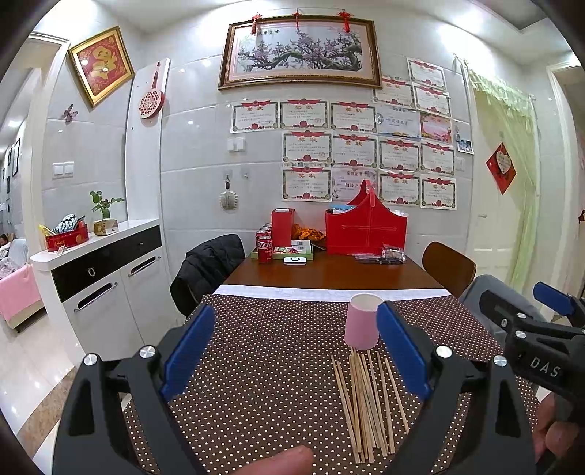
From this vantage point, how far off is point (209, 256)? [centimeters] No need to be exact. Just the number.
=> 88
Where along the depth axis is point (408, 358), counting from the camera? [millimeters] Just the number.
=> 76
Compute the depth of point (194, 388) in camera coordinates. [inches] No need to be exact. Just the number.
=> 13
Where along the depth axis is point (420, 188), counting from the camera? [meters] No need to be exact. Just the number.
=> 1.15
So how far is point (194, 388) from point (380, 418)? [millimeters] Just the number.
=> 340
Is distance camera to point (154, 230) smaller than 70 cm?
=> No.
